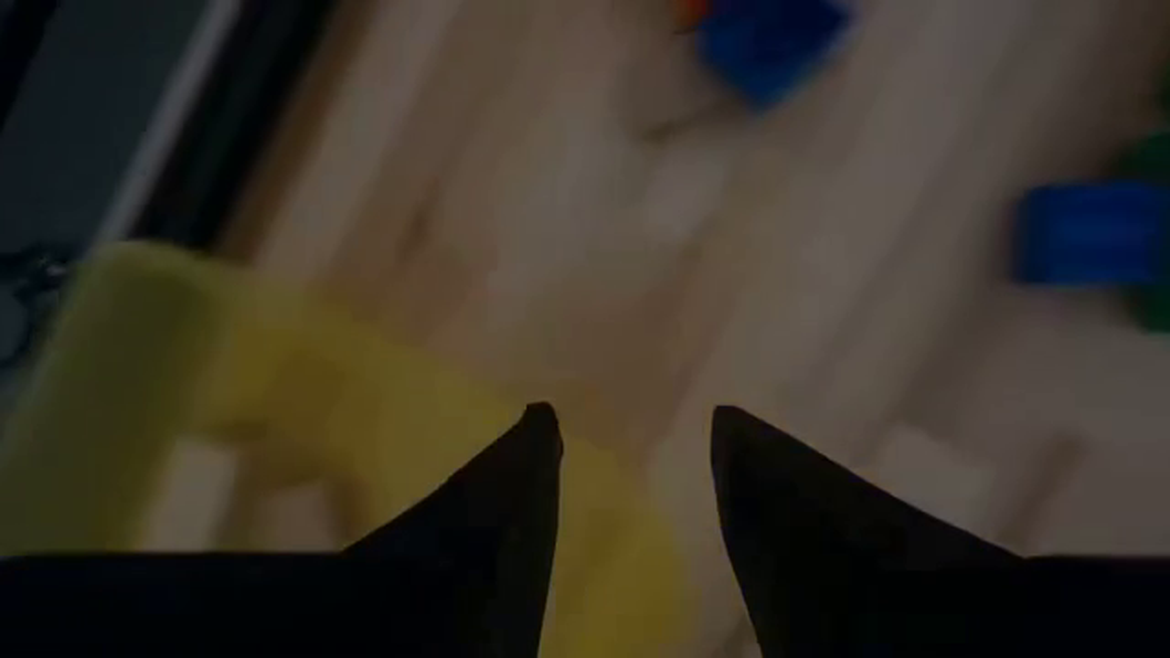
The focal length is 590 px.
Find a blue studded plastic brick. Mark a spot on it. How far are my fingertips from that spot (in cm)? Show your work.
Where the fingertips would meet: at (644, 438), depth ≈ 11.0 cm
Blue studded plastic brick: at (1090, 231), depth ≈ 18.5 cm
Ahead = object depth - fingertip depth = 18.5 - 11.0 = 7.5 cm
Right of the fingertips ≈ 14.8 cm
Down from the fingertips ≈ -5.2 cm
Distance = √(ahead² + right² + down²) = √(7.5² + 14.8² + (-5.2)²) = 17.4 cm
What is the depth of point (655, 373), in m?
0.22
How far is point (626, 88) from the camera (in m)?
0.21
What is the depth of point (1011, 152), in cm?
20.5
